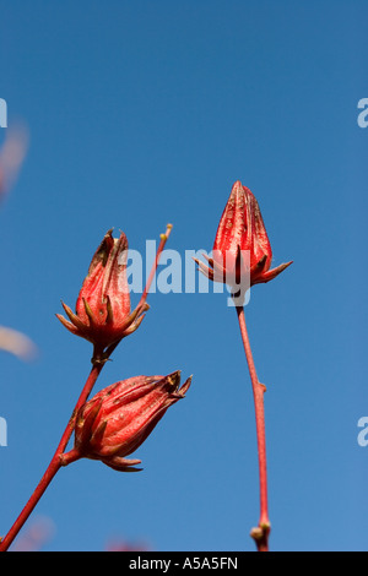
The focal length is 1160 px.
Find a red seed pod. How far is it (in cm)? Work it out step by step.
Location: (124, 418)
Edge pixels: (64, 462), (179, 373)
Apparent size = √((179 - 64)² + (462 - 373)²) = 145 px
Real size ≈ 5.8 cm
Depth = focal length · real size / apparent size = 1160 · 5.8 / 145 = 46.4 cm
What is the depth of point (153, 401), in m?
0.468
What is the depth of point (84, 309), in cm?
47.8
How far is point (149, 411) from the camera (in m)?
0.466
